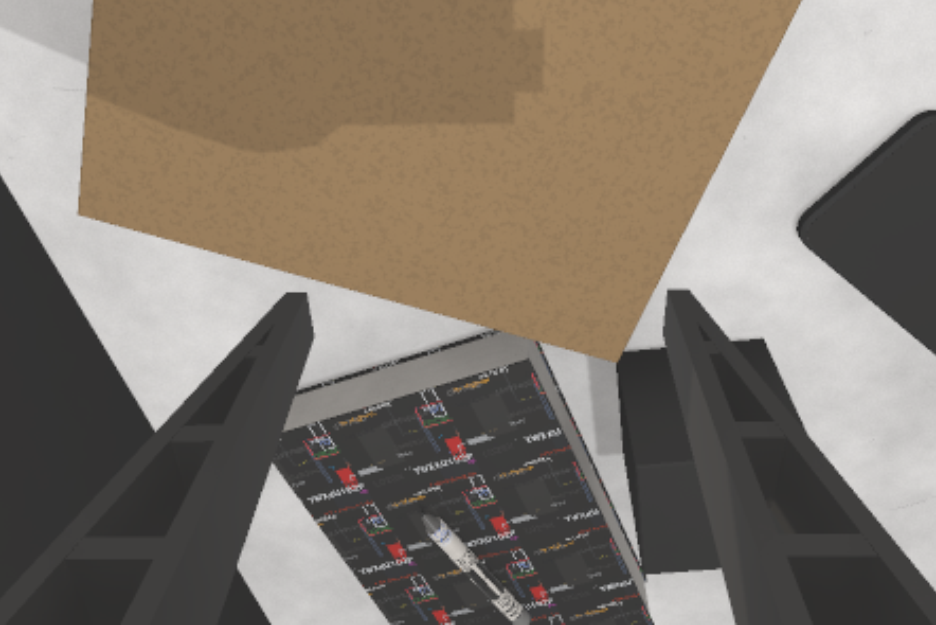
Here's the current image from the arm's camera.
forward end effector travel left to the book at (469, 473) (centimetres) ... 12.4
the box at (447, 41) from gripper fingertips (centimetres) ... 13.2
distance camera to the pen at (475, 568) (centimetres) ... 36.6
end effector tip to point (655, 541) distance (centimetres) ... 20.0
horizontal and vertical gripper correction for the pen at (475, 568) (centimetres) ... 1.3 left, 23.3 down
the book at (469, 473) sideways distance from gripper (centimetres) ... 1.5 left
